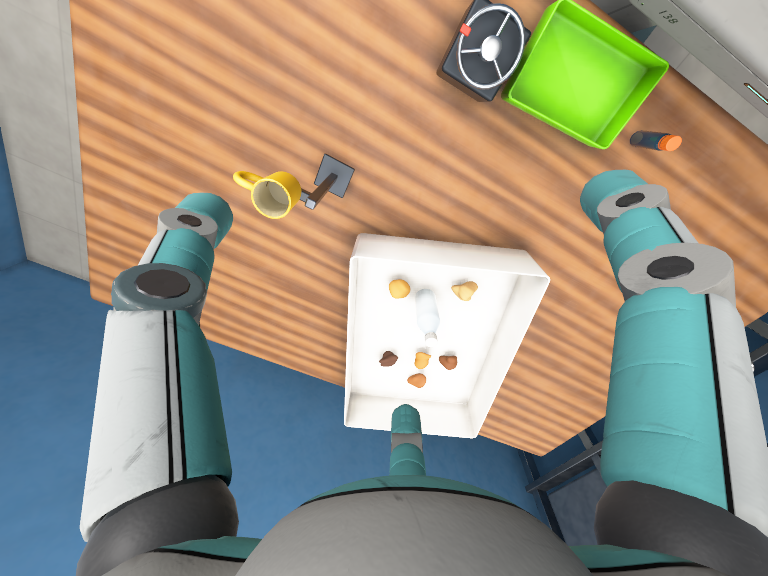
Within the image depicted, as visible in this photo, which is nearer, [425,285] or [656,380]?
[656,380]

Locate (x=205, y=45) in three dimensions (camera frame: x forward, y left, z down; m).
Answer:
(0.522, 0.321, -0.436)

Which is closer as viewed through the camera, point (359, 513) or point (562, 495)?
point (359, 513)

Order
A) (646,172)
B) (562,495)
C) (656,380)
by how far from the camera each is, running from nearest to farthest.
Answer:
(656,380)
(646,172)
(562,495)

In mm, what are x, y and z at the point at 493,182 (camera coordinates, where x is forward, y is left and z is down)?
(628, -237, -228)

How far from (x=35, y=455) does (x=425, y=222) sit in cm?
164.7

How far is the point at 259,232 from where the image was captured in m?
0.71

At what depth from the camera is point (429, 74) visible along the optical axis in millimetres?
531

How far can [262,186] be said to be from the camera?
1.403 feet

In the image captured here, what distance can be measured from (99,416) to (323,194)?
48.5 centimetres

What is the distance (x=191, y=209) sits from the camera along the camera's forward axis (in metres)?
0.12

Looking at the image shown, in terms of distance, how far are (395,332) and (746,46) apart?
0.78 metres

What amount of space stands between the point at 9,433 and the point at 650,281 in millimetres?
1879

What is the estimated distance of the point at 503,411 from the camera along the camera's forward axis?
1.05m

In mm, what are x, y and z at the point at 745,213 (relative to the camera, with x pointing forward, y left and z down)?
(642, -800, -165)

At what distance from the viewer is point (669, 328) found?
0.210 feet

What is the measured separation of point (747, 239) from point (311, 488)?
1775 mm

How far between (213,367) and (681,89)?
0.83 m

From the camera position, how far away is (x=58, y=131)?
1268 mm

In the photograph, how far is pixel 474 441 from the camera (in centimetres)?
210.8

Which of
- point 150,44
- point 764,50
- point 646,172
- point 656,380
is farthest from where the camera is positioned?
point 646,172

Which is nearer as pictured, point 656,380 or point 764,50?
point 656,380

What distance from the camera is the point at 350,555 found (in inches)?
0.93
